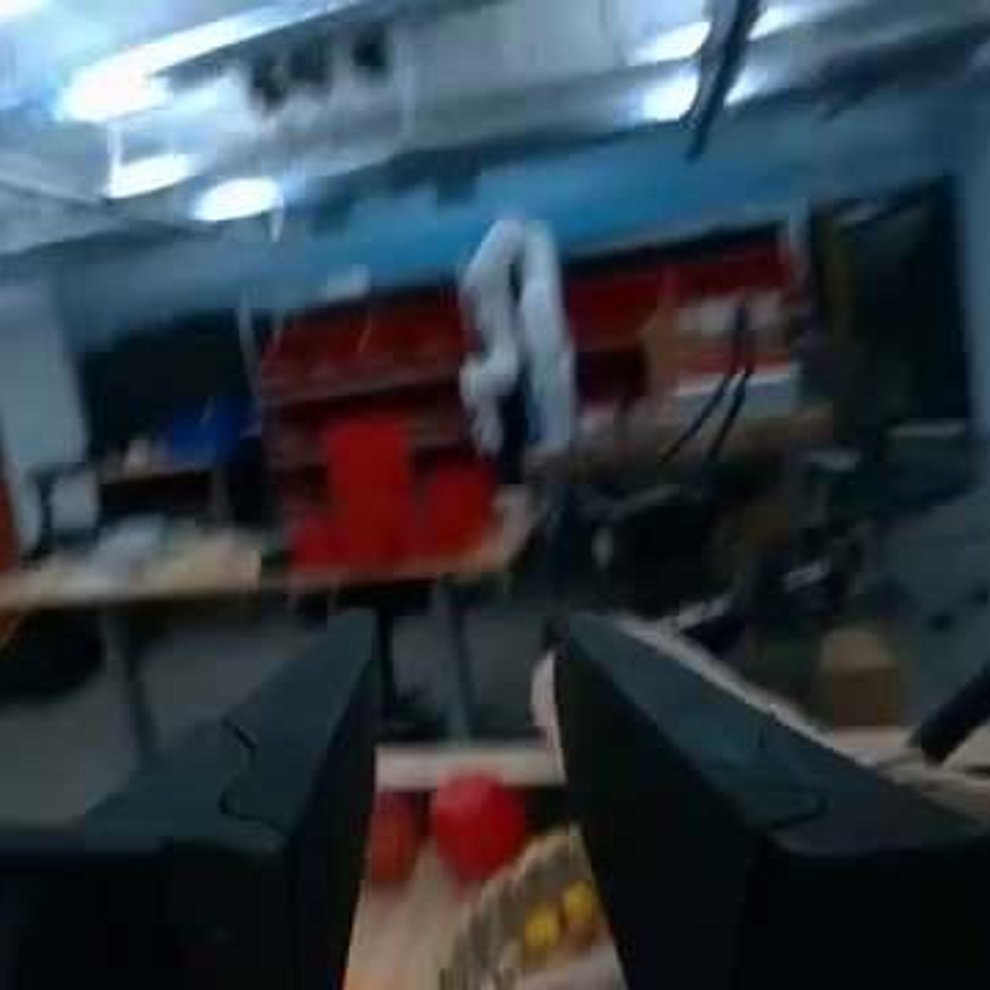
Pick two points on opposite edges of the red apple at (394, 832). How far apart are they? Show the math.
Actual span ≈ 7.2 cm
Endpoints: (389, 885), (398, 794)
Span in the image = √((398 − 389)² + (885 − 794)²) = 91 px
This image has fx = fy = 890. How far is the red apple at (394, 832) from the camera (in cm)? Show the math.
Depth = focal length × actual span / span in the image = 890 × 7.2 / 91 = 70.4 cm
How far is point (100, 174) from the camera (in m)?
4.049
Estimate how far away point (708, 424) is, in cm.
236.9
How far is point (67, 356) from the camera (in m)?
4.948
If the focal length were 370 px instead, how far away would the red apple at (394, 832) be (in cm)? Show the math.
Depth = focal length × actual span / span in the image = 370 × 7.2 / 91 = 29.3 cm
